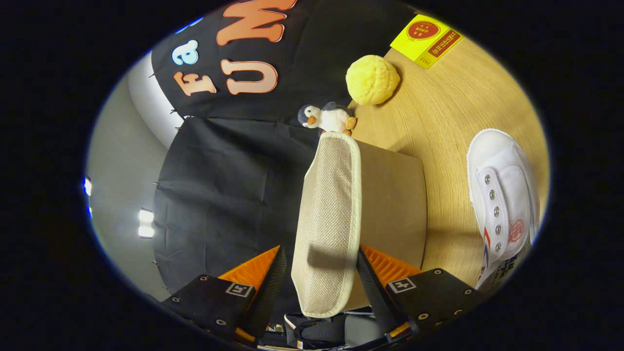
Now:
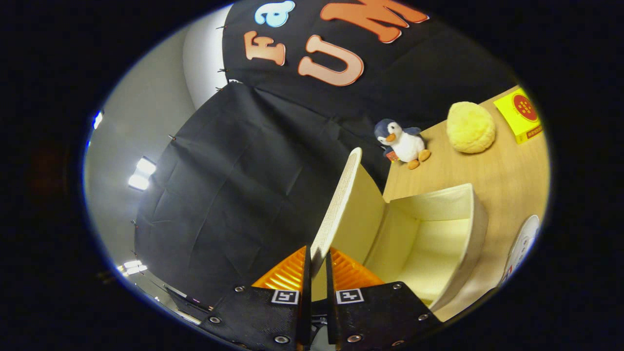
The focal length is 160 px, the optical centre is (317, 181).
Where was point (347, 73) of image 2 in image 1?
[267, 79]
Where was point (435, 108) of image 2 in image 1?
hidden
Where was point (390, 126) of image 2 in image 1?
[306, 110]
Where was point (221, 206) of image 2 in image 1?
[213, 226]
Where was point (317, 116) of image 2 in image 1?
[265, 124]
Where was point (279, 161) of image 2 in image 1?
[246, 174]
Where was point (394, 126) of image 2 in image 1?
[310, 109]
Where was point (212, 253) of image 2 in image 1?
[221, 269]
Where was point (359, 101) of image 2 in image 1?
[291, 98]
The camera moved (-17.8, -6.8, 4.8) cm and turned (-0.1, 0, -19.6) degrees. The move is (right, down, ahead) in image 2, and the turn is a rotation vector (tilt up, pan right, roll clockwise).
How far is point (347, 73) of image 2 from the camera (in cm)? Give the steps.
Same point in image 1: (267, 79)
Lens distortion: too large to triangulate
Estimated depth: about 55.7 cm
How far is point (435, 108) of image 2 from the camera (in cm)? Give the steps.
Same point in image 1: hidden, so can't triangulate
Estimated depth: about 49.2 cm
